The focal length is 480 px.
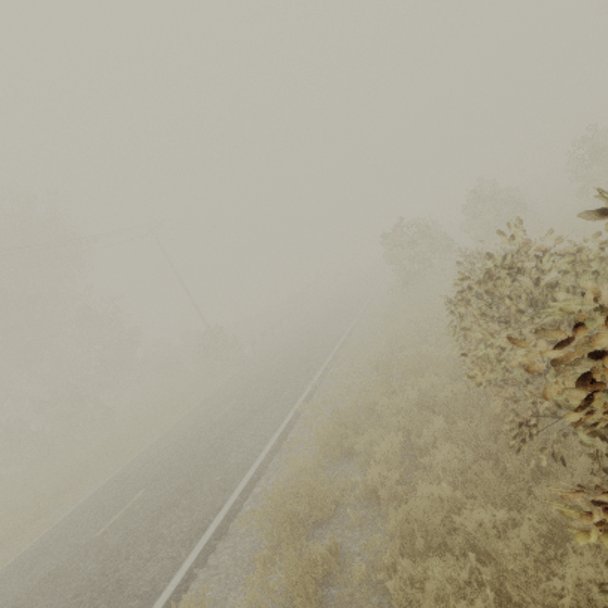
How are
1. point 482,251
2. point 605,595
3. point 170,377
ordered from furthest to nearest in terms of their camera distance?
point 170,377, point 482,251, point 605,595

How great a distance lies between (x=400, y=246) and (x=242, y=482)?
1389 cm

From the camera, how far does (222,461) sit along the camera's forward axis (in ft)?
39.9

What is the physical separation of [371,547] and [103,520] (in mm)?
7975

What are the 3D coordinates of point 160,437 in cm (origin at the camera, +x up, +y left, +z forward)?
(-494, 548, 1887)

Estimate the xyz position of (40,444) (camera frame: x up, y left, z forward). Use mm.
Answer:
(-7405, 14181, 26700)

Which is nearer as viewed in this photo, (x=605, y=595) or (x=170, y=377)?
(x=605, y=595)

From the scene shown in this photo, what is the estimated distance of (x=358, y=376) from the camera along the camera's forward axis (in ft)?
47.3

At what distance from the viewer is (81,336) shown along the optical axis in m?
34.2

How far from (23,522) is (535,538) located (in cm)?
1631

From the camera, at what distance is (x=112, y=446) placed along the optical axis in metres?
21.3

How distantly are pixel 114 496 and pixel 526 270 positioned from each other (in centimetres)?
1243

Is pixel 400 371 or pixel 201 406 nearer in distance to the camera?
pixel 400 371

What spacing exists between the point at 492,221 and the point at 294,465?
56.6 feet

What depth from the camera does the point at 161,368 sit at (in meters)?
33.9

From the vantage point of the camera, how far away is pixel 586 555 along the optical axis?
4420 mm

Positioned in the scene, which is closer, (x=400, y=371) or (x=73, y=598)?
(x=73, y=598)

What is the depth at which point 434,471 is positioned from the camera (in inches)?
283

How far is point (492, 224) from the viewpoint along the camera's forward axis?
2289cm

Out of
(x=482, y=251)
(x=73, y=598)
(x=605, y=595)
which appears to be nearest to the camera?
(x=605, y=595)

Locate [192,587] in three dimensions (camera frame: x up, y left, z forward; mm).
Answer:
(-4160, 1665, 7725)

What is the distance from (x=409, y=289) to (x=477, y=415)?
14.5m
